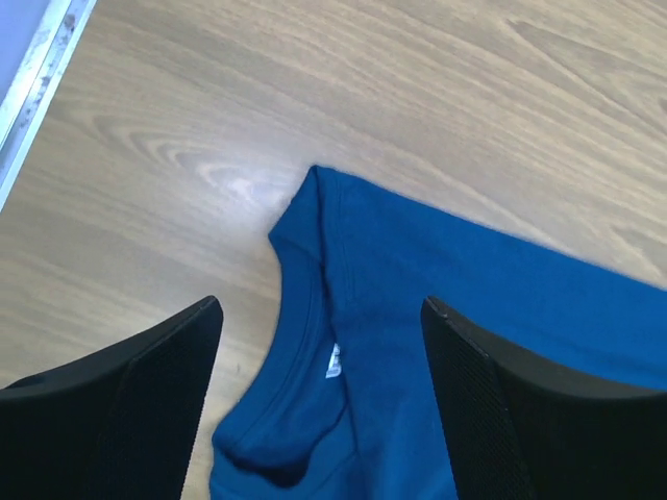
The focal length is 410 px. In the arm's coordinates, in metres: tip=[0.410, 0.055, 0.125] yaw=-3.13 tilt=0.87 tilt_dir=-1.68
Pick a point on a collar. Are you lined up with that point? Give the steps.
Collar: pixel (300, 297)
Going straight down, the gripper lands at: (301, 282)
Error right in the picture ≈ 0.000 m
Error up in the picture ≈ -0.009 m
Picture right, in the arm's axes = (cos(yaw), sin(yaw)) = (cos(-3.13), sin(-3.13)) = (-1.000, -0.012)
Picture up, in the arm's axes = (-sin(yaw), cos(yaw)) = (0.012, -1.000)
Move = error right × picture right + error up × picture up = 0.000 × (-1.000, -0.012) + (-0.009) × (0.012, -1.000) = (0.000, 0.009) m
Target = tip + move = (0.410, 0.055) + (0.000, 0.009) = (0.410, 0.064) m
Length of the move = √(0.000² + 0.009²) = 0.009 m
Lined up (within 0.02 m)? 0.009 < 0.02, so yes
